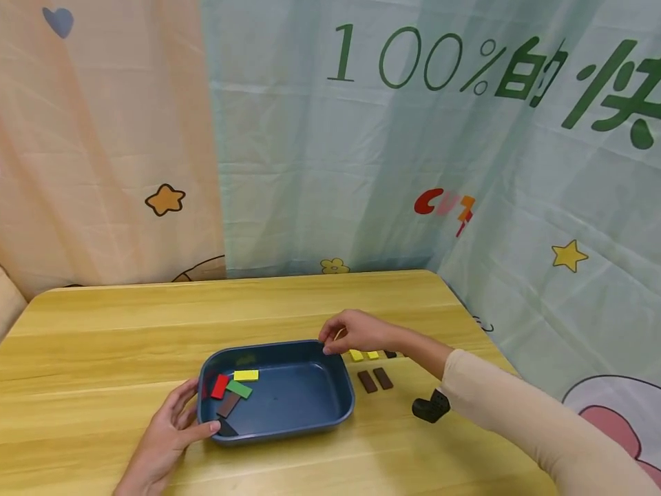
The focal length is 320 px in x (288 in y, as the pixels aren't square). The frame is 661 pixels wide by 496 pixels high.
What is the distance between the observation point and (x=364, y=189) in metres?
0.759

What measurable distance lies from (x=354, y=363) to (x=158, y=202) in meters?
0.550

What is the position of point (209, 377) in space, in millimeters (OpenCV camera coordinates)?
(-211, 250, 540)

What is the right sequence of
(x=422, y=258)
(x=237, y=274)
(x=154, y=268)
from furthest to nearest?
(x=422, y=258), (x=237, y=274), (x=154, y=268)

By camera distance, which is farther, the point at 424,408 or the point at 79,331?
the point at 79,331

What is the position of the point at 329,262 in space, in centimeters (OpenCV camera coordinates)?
(-0.3, 4.6, 89.6)

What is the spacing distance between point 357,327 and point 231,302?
1.156 ft

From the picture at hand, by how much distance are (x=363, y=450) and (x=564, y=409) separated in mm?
287

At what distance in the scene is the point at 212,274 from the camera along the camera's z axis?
849 millimetres

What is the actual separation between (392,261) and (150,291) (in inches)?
26.00

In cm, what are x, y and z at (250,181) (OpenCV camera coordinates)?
(-17.5, -16.0, 68.3)

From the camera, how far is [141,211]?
2.148 feet

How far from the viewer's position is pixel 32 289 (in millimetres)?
680

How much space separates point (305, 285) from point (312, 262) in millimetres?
98

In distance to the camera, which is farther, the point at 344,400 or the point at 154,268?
the point at 154,268

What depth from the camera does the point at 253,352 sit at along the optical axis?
58.9cm

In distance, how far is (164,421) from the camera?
425mm

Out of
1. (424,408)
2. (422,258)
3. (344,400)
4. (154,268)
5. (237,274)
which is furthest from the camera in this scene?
(422,258)

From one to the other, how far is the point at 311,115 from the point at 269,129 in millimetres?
91

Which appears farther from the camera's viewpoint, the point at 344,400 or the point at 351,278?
the point at 351,278

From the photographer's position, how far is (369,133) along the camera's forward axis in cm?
67.8

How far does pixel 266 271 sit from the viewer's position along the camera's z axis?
879 millimetres

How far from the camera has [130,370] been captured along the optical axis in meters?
0.550
